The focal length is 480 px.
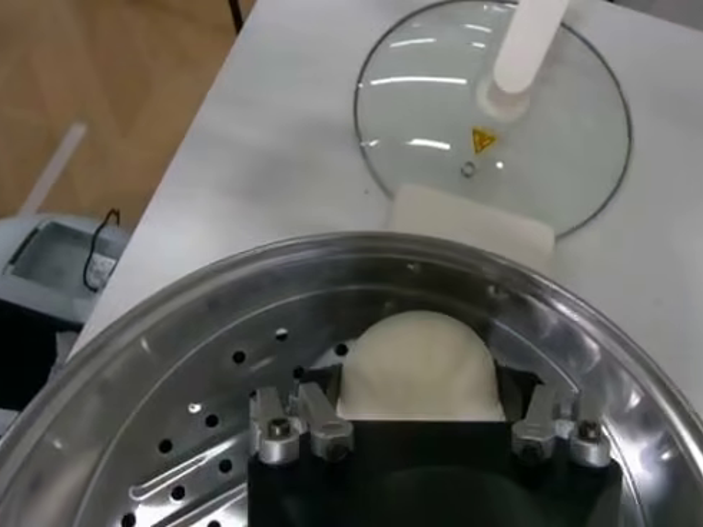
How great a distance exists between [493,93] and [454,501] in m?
0.39

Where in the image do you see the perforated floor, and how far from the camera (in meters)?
(206, 431), 0.262 meters

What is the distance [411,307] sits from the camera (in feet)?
0.81

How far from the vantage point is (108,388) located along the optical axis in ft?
0.76

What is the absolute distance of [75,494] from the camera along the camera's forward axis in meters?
0.22

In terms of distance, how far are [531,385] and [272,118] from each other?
0.39 m

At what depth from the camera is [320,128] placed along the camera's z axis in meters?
0.48

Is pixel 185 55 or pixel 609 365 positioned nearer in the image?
pixel 609 365

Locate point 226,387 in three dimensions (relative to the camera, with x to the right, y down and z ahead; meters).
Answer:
(-0.066, 0.067, 0.262)

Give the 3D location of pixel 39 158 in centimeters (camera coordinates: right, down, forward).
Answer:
(-81.9, -27.7, 133.1)

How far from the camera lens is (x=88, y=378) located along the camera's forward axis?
7.60 inches

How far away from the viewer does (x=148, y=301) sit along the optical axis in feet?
0.63

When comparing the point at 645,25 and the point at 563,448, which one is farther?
the point at 645,25

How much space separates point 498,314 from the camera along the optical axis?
23.5cm

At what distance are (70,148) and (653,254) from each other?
140.9 centimetres

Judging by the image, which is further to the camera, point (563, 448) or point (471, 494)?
point (563, 448)

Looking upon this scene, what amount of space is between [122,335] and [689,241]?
0.48 metres

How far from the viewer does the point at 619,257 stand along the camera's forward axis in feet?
1.40
